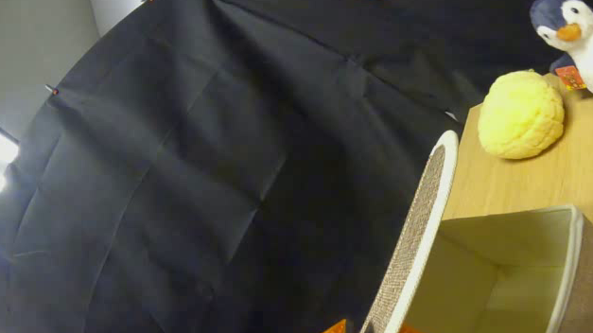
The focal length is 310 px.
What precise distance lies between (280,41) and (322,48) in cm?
15.1

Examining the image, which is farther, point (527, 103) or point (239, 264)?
point (239, 264)

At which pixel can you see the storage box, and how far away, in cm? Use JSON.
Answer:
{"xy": [581, 287], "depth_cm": 12.7}

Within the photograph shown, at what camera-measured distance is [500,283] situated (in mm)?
325

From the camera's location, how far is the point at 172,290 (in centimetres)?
85.5

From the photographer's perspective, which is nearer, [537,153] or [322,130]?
[537,153]

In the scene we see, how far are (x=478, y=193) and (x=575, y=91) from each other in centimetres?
30.4

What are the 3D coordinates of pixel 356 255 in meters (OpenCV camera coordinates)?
(0.192, 0.341, 0.980)

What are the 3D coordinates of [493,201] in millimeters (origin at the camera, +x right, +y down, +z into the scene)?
(349, 66, 473)

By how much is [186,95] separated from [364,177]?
698 millimetres

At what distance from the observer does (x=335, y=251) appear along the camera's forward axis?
0.973m

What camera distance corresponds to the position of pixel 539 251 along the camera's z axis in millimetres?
246

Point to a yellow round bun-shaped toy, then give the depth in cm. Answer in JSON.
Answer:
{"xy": [521, 114], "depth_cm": 36.4}

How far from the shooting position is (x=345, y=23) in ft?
2.874

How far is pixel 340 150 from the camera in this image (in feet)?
3.407

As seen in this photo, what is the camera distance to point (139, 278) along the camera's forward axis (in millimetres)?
842

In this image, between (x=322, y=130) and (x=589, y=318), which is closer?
(x=589, y=318)

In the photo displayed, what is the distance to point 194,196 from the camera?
939 millimetres

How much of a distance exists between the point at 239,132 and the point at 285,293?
1.998 feet
